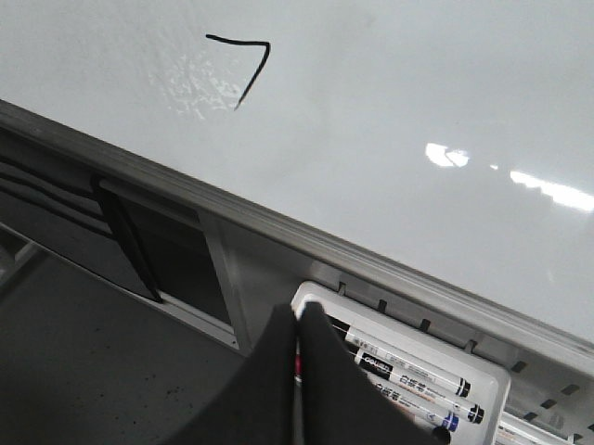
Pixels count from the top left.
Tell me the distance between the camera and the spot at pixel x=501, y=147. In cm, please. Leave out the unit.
25.7
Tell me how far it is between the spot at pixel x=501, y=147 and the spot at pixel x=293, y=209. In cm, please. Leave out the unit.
13.4
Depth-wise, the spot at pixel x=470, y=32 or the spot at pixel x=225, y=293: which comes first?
spot at pixel x=470, y=32
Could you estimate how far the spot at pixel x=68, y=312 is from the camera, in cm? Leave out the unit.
121.9
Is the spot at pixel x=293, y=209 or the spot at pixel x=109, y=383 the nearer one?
spot at pixel x=293, y=209
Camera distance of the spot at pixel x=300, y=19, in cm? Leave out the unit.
28.6
